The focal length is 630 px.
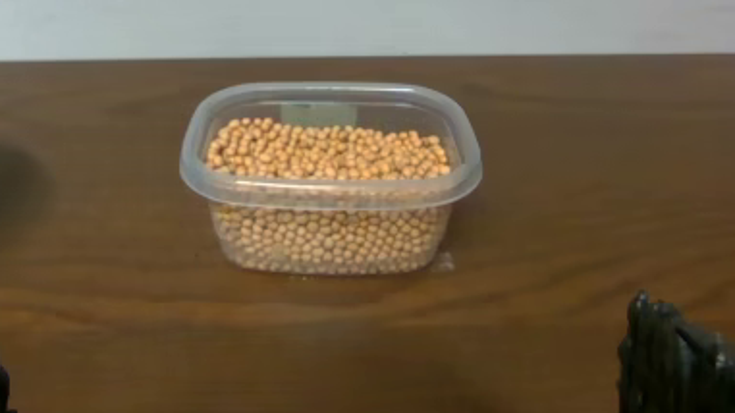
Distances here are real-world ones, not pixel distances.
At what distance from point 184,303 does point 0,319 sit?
95 millimetres

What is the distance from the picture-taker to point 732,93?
0.576m

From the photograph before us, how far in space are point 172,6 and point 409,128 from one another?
0.295 meters

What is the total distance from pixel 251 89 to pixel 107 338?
0.549ft

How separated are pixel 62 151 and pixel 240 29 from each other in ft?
0.696

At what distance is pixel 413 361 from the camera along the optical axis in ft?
1.024

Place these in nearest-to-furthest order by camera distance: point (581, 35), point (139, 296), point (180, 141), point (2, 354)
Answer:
point (2, 354), point (139, 296), point (180, 141), point (581, 35)

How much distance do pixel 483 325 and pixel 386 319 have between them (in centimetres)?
4.9

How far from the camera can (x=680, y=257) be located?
391 mm

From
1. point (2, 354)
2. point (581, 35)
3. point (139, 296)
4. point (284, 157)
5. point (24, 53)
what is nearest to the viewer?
point (2, 354)

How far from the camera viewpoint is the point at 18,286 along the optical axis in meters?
0.332

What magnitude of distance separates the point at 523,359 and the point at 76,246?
0.257 metres

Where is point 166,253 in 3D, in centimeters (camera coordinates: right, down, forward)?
(-11.9, 2.8, 36.2)

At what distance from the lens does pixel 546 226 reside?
407 mm

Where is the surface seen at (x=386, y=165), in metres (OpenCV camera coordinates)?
(0.010, -0.024, 0.355)

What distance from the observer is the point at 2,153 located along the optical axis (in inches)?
17.20

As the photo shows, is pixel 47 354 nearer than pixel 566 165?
Yes

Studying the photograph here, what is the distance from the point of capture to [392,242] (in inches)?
13.25

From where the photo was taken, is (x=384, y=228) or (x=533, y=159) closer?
(x=384, y=228)

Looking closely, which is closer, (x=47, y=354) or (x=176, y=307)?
(x=47, y=354)

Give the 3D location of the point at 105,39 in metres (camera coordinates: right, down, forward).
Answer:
(-0.252, -0.159, 0.565)

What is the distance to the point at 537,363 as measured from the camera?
317 mm

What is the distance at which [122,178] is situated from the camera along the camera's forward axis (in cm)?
42.0
